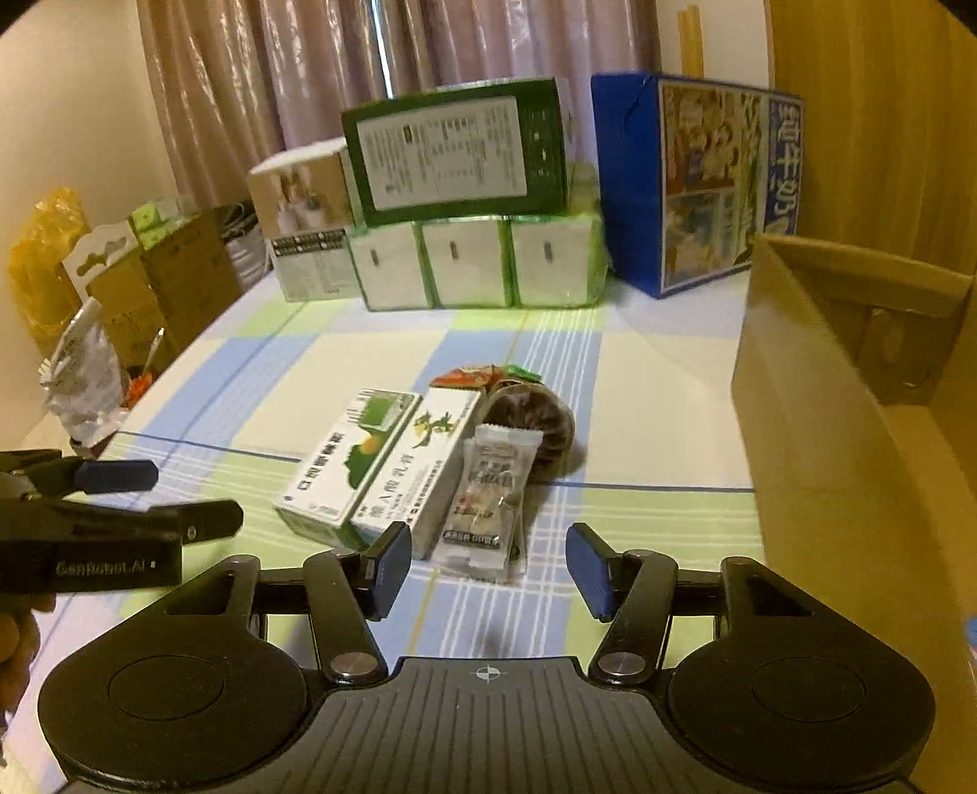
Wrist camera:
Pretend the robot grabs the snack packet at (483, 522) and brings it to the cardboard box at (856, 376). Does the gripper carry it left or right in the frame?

Right

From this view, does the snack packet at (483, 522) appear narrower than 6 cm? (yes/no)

Yes

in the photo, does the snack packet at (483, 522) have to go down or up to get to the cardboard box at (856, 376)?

Up

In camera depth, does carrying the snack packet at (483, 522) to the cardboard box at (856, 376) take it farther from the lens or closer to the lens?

Closer

